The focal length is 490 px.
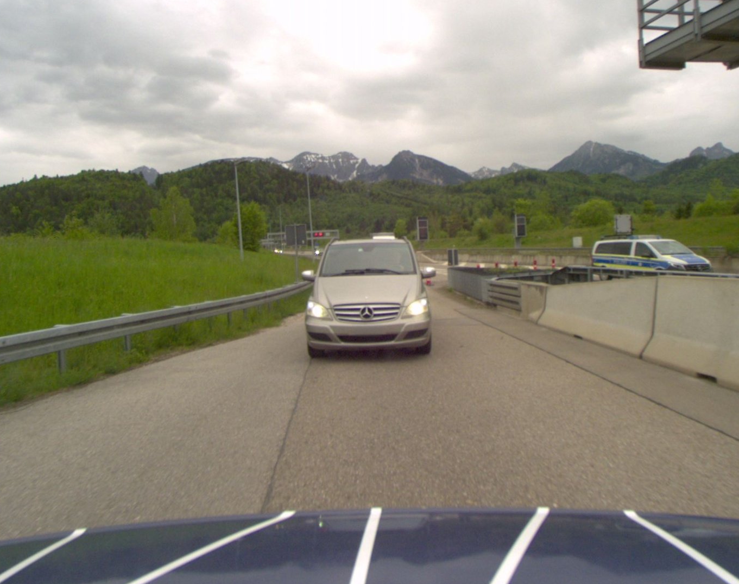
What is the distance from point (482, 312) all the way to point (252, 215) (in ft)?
146

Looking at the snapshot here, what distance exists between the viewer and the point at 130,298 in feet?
39.6

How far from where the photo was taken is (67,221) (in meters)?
38.1

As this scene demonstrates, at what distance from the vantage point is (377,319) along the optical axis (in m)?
6.95

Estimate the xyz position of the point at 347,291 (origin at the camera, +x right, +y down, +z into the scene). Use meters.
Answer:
(-0.31, -0.02, 7.27)

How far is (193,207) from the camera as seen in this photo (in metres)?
62.3

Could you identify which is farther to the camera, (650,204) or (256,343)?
(650,204)

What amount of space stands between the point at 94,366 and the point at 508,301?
9.13 meters

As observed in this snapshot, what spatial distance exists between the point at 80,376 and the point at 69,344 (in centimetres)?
74

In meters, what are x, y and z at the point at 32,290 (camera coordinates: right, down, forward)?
(-7.35, -0.07, 10.98)

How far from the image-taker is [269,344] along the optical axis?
9811 mm

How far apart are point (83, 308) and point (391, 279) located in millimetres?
7033

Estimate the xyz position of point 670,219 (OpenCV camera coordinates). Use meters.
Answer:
(39.48, -9.64, 63.36)

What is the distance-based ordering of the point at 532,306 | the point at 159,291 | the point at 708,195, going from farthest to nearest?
the point at 708,195
the point at 159,291
the point at 532,306

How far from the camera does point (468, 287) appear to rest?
1767 centimetres

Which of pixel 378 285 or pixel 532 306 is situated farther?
pixel 532 306

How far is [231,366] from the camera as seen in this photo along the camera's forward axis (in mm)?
7848

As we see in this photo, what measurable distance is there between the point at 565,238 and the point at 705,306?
7085 centimetres

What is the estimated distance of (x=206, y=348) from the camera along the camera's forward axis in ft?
30.8

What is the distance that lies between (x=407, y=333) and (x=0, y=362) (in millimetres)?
4845

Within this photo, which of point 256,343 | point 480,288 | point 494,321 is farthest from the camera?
point 480,288

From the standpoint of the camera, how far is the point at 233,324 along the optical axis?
11560 millimetres

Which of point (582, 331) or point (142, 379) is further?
point (582, 331)
